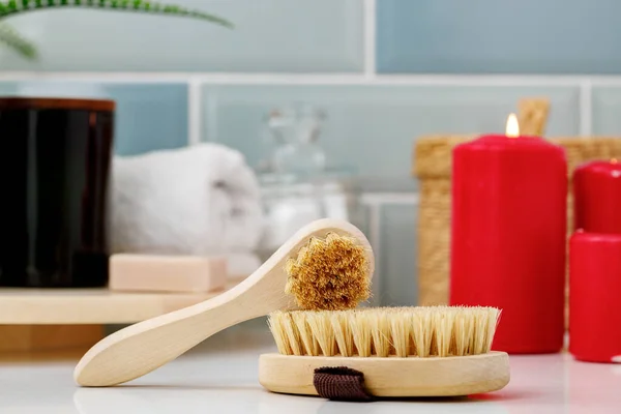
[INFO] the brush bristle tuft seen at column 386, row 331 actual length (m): 0.110
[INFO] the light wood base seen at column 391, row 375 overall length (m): 0.123
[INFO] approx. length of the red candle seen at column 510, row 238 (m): 0.132
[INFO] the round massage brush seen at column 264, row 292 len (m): 0.166
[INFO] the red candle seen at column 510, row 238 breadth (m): 0.069
